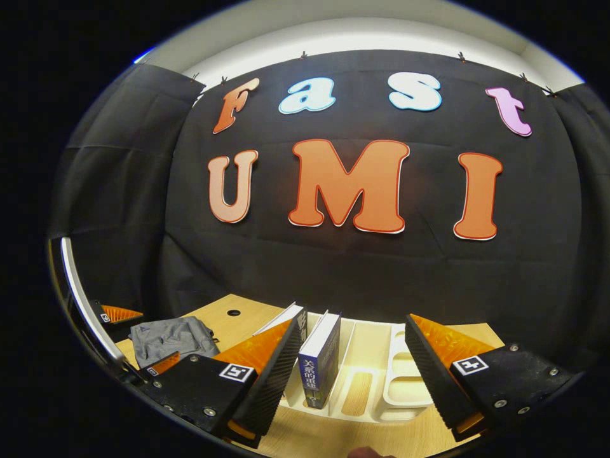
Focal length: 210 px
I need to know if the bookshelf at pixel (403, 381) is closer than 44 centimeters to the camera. Yep.
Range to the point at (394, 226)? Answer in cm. 52.4 centimeters.
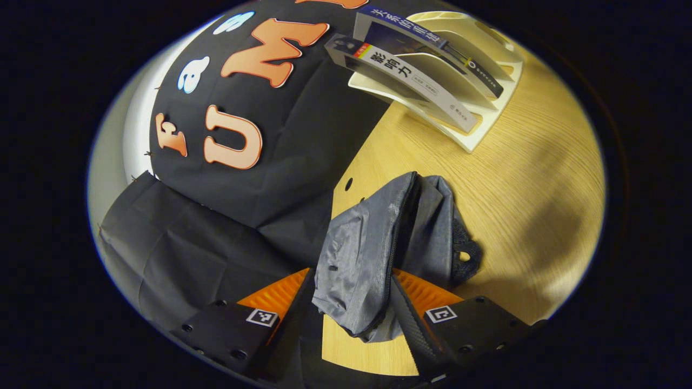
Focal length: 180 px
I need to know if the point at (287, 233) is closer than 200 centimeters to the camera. Yep.
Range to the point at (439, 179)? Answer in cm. 20.5 centimeters.
